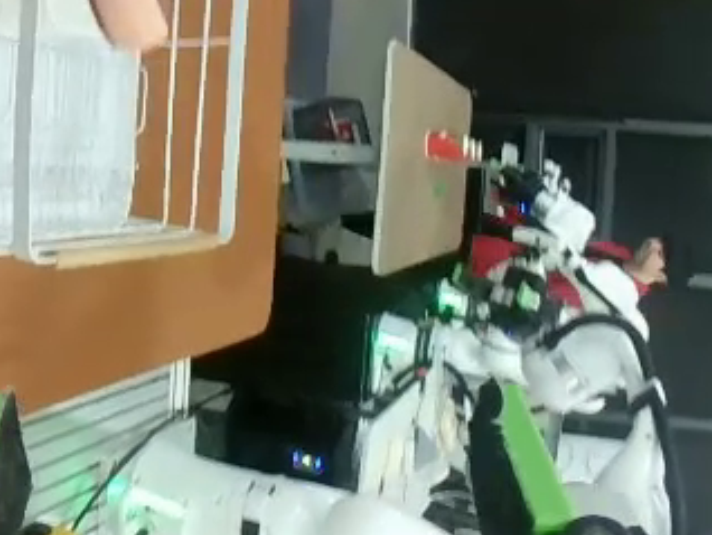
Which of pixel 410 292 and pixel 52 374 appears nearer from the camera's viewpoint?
pixel 52 374

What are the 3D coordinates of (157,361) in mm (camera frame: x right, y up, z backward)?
(-230, -113, -928)

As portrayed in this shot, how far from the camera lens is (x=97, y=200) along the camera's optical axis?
0.76 m

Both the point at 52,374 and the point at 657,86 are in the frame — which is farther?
the point at 657,86

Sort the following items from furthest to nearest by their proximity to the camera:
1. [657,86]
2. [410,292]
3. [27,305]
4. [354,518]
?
1. [657,86]
2. [410,292]
3. [354,518]
4. [27,305]

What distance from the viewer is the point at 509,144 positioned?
4.65 m

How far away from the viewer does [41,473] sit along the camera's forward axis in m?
0.88

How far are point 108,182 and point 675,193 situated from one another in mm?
4392

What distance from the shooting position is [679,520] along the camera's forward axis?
969 mm

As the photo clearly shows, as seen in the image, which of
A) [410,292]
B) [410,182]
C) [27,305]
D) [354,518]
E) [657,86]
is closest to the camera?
[27,305]

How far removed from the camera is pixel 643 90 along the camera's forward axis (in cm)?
457.9

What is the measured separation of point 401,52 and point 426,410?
4.066 feet

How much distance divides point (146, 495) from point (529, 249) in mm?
620

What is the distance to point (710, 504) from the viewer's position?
4652mm

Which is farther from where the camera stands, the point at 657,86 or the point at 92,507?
the point at 657,86

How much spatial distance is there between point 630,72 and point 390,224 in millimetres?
3133

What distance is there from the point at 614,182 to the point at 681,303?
83.3cm

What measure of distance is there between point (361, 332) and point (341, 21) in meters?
2.35

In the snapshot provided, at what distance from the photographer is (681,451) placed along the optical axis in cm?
470.5

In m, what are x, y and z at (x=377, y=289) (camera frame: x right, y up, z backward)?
(0.059, -0.061, -2.187)

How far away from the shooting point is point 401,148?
2.14 metres

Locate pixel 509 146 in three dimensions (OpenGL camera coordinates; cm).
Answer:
(90.4, 68.7, -464.7)

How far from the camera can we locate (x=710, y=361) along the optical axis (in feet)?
15.09
